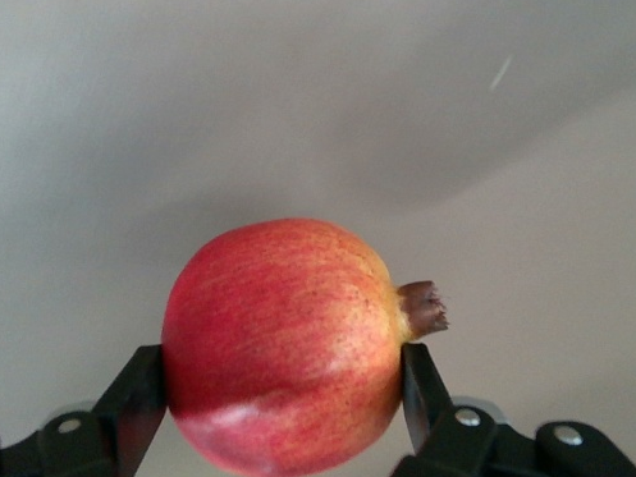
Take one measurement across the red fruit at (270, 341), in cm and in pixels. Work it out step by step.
Real size ≈ 7.4 cm
Edge pixels: (174, 285), (393, 413)
Apparent size = sqrt((393 - 174)^2 + (413 - 285)^2) = 254 px
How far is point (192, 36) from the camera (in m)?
0.23
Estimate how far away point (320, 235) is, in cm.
14.9
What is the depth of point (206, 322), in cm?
13.3
